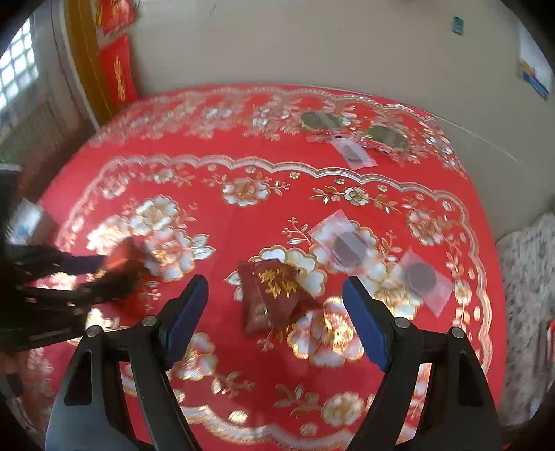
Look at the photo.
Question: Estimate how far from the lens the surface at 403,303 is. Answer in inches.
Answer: About 5.8 in.

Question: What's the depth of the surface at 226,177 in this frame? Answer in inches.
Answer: About 9.4 in from the camera.

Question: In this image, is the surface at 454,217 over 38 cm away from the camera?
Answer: No.

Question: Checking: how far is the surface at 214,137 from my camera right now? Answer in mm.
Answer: It's roughly 291 mm from the lens.

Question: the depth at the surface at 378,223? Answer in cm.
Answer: About 19.3 cm from the camera.

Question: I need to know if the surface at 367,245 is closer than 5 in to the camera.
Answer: No.

